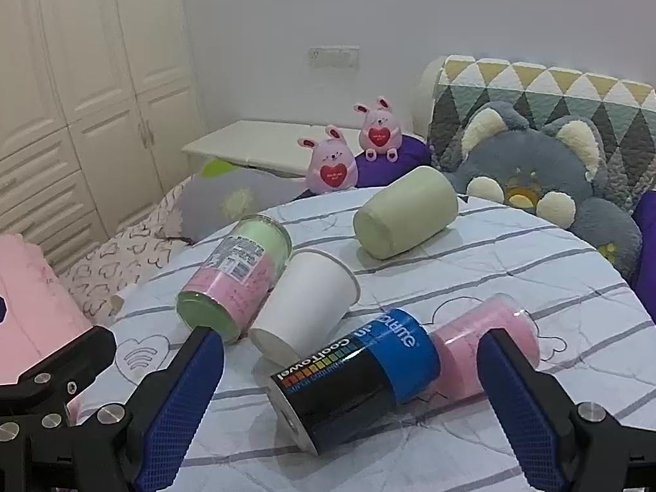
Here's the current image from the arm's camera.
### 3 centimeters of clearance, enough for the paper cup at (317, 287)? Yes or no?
No

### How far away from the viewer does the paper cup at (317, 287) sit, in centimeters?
32.3 centimeters

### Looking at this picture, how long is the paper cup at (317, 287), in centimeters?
10.2 centimeters

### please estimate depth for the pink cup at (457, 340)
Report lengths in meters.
0.260 meters

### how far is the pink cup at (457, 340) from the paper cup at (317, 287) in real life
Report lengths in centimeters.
12.2 centimeters

